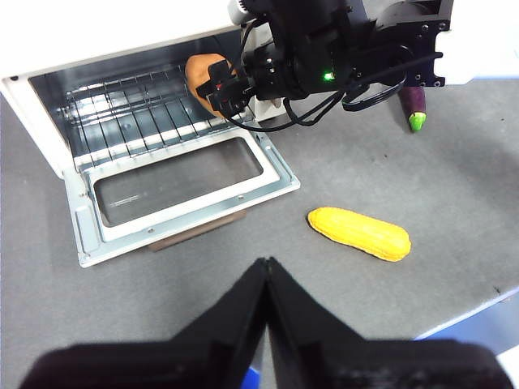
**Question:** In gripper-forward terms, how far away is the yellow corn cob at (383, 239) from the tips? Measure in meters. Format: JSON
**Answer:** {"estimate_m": 0.310}

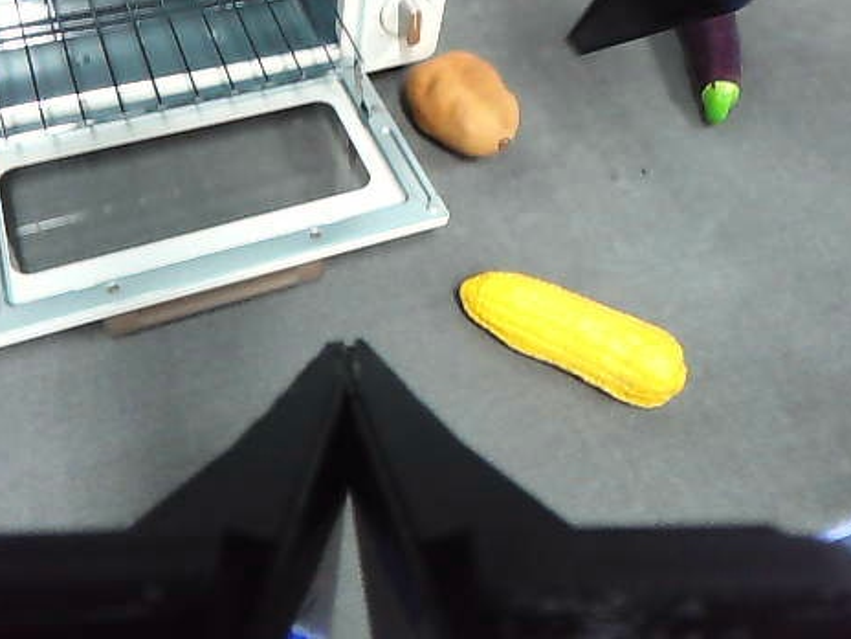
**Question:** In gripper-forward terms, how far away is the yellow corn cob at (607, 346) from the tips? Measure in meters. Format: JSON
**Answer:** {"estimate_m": 0.309}

